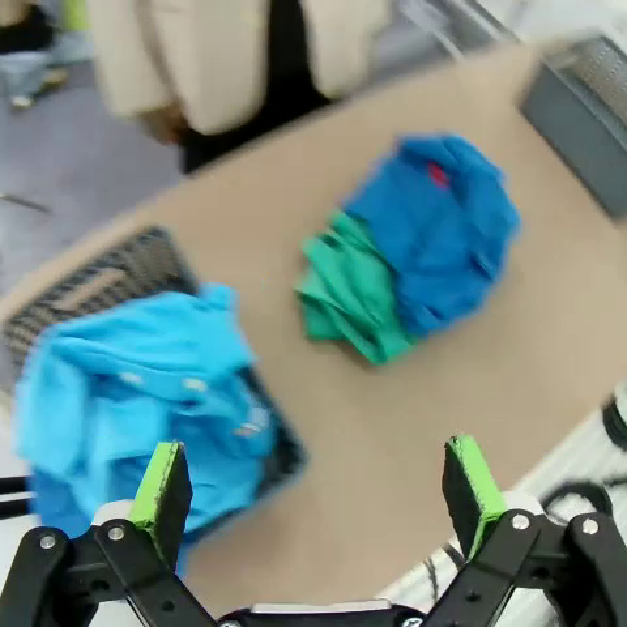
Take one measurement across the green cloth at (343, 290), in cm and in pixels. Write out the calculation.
Actual size ≈ 16.2 cm
Endpoints: (322, 233), (370, 361)
Size in pixels = √((370 − 322)² + (361 − 233)²) = 137 px
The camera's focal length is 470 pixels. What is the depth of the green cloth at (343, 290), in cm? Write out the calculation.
Distance = focal length × actual size / size in pixels = 470 × 16.2 / 137 = 55.6 cm
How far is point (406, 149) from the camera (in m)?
0.53
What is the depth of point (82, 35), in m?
1.74
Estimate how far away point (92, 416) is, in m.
0.35
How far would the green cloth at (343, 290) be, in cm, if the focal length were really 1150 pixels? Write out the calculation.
Distance = focal length × actual size / size in pixels = 1150 × 16.2 / 137 = 136.0 cm
